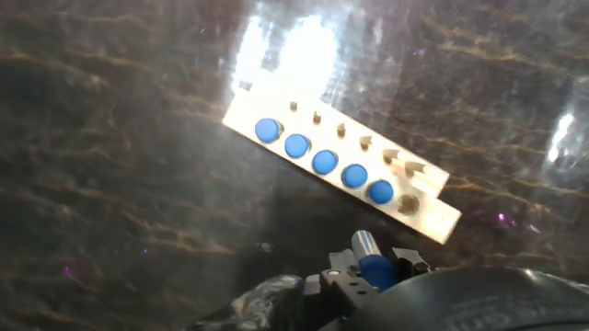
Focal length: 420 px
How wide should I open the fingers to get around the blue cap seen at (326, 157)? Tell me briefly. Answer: Just about 0.022 m.
